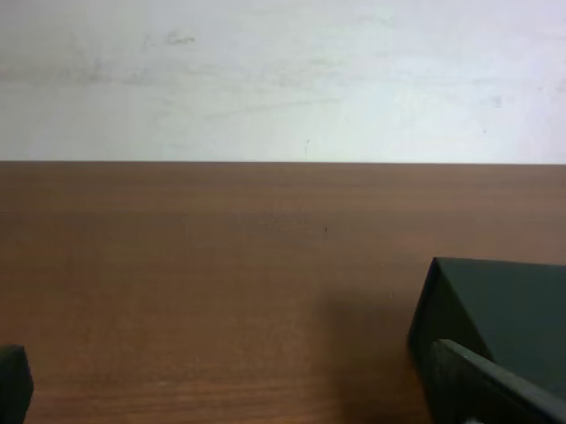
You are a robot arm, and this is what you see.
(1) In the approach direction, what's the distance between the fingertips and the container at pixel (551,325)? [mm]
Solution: about 109 mm
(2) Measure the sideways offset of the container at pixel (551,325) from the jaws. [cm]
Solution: 17.9 cm right
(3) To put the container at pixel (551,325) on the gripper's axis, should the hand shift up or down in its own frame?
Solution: down
